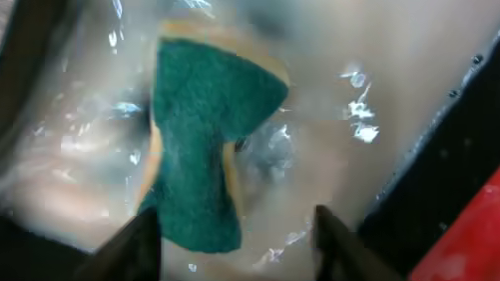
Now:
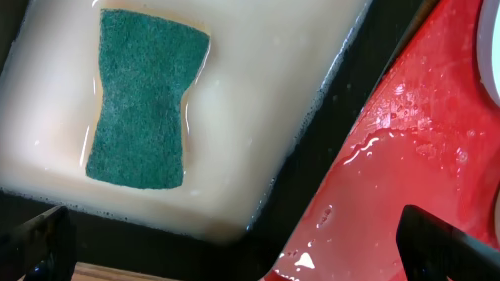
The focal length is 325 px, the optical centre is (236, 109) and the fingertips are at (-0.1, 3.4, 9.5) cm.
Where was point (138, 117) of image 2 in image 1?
[189, 170]
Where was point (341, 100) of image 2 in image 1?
[452, 160]
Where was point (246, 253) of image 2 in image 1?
out of view
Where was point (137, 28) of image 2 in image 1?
[202, 66]
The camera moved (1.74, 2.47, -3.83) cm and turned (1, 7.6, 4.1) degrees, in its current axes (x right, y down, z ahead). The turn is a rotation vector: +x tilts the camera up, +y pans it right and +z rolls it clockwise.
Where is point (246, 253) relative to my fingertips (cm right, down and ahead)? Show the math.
Match in image 1: out of view, so can't triangulate
Estimated depth ~ 22.2 cm
Right of the camera = (x - centre x) * depth / focal length = (246 - 236) * 22.2 / 325 = 0.7 cm
Down from the camera = (y - centre y) * depth / focal length = (253 - 109) * 22.2 / 325 = 9.8 cm
Offset = (right, down, depth) - fingertips = (0.7, 9.8, 22.2) - (-0.1, 3.4, 9.5) = (0.8, 6.4, 12.7) cm
Is that point where the fingertips would close? no
